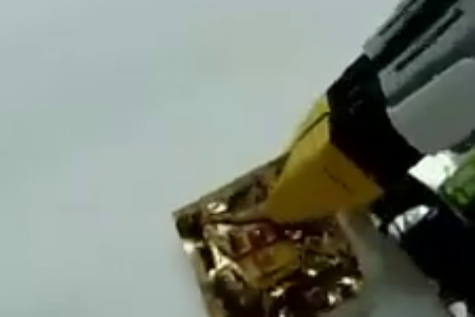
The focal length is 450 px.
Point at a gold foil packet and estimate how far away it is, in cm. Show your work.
Pixel: (271, 277)
Edge pixels: (201, 286), (335, 219)
Apparent span = sqrt((335 - 201)^2 + (286 - 219)^2) = 150 px
Actual span: about 6.1 cm
Depth = focal length * actual span / apparent span = 450 * 6.1 / 150 = 18.3 cm
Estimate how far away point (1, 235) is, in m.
0.188
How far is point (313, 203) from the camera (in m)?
0.156
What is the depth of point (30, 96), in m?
0.251
